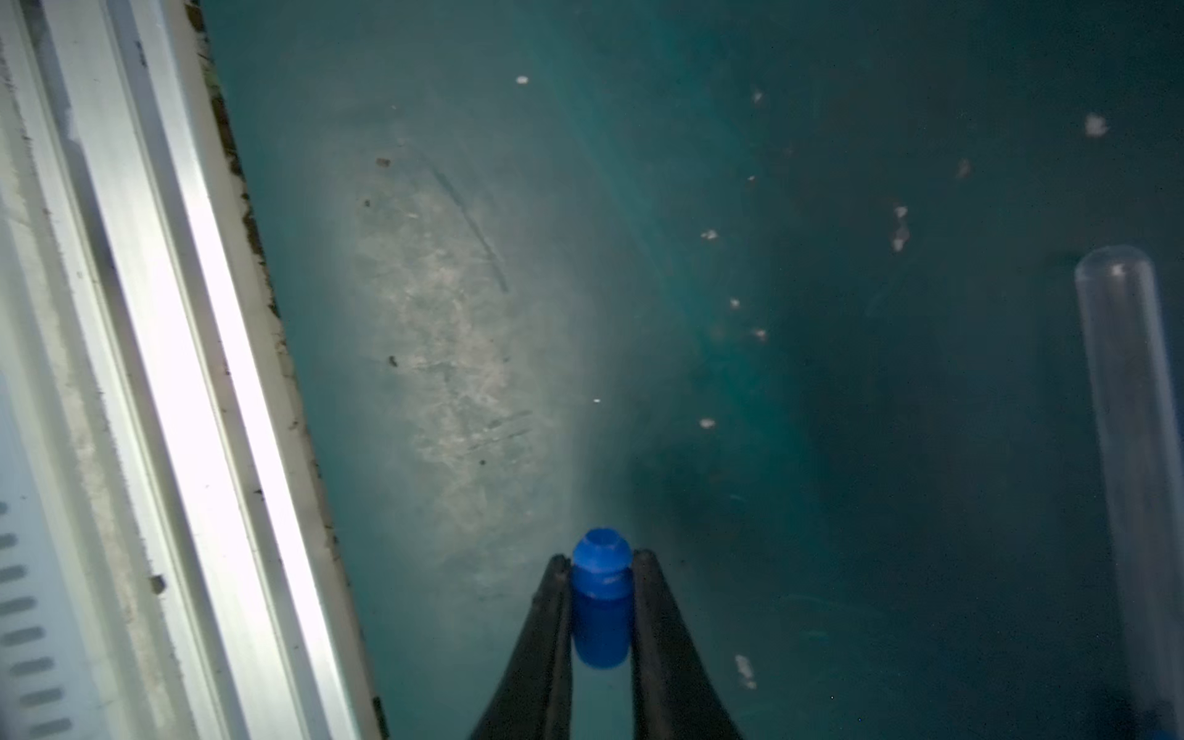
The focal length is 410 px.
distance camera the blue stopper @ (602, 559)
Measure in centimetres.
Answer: 8.4 cm
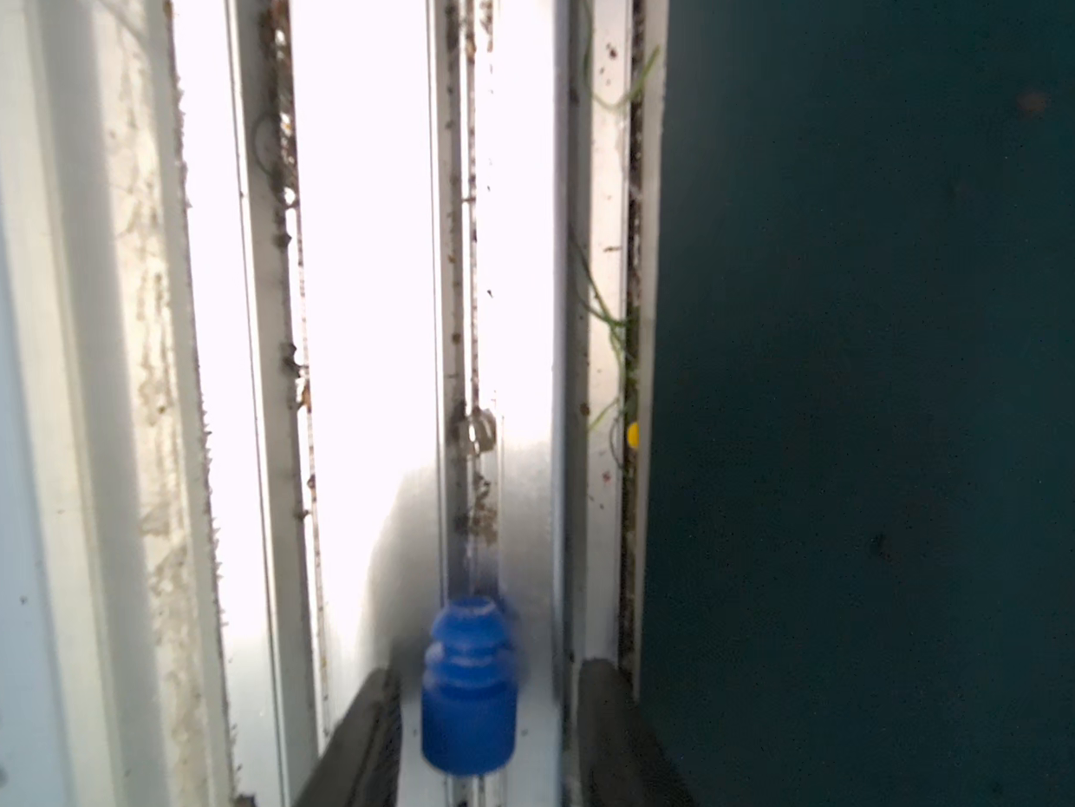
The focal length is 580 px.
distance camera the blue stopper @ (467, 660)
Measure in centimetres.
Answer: 8.6 cm
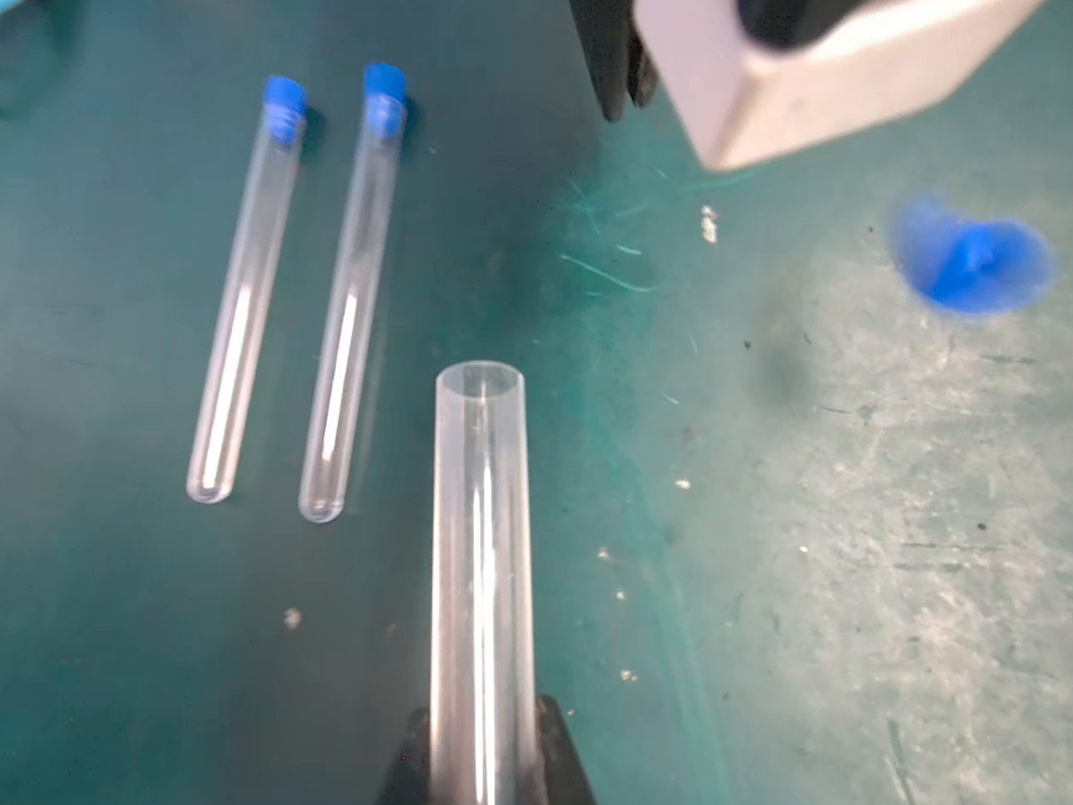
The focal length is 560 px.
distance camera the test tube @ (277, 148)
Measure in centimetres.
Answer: 22.5 cm
